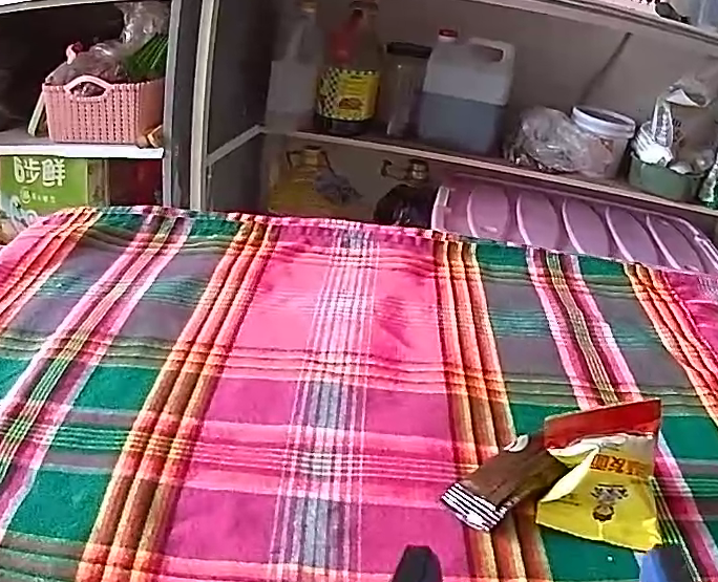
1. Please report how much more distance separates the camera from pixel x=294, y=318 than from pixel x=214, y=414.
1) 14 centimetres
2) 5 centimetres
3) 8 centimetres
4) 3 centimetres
3
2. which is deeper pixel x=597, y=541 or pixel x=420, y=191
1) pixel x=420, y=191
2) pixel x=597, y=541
1
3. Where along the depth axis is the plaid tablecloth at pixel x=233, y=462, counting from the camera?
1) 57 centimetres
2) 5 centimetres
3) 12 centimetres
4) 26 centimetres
4
